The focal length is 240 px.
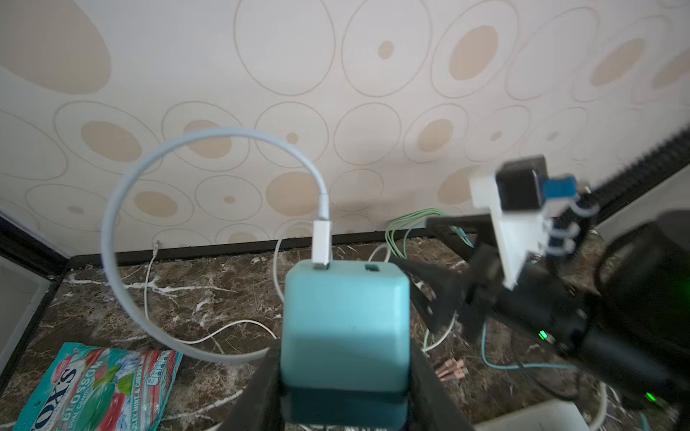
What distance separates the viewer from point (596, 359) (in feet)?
0.560

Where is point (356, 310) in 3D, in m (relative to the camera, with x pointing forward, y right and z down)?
(0.073, 0.004, 0.027)

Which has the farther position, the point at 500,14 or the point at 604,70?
the point at 604,70

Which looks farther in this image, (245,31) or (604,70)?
(604,70)

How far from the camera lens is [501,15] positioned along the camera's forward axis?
0.871 ft

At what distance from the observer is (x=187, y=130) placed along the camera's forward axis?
1.017ft

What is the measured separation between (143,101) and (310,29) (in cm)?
20.4

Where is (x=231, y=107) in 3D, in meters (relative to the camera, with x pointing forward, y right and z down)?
(0.297, -0.136, -0.124)

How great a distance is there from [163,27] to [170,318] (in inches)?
14.53

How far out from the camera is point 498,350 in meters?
0.401

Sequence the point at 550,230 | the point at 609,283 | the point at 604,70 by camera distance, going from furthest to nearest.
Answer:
the point at 604,70 → the point at 550,230 → the point at 609,283

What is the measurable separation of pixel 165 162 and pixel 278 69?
207 millimetres

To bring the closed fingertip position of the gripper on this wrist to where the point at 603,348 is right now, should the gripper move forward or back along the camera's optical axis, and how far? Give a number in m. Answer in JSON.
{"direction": "forward", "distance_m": 0.074}

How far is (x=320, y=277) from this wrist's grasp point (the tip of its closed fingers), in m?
0.038

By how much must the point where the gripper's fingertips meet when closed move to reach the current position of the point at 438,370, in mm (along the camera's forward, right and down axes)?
(281, 151, 175)

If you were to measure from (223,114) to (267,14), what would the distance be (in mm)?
120

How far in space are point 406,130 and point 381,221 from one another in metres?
0.210

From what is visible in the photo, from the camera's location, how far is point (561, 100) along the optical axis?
36.2cm

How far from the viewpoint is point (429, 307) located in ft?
0.747

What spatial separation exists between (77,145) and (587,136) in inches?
30.48

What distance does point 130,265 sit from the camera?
0.436 meters

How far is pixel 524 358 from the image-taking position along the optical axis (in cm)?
39.8

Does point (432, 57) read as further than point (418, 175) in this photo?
No

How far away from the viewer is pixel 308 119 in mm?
326

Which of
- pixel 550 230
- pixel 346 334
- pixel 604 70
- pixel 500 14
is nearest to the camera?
pixel 346 334

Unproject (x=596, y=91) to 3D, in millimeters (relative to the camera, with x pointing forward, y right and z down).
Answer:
(358, 380, -173)

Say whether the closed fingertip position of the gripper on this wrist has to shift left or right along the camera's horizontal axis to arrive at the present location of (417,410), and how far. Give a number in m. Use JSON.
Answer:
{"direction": "right", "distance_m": 0.023}
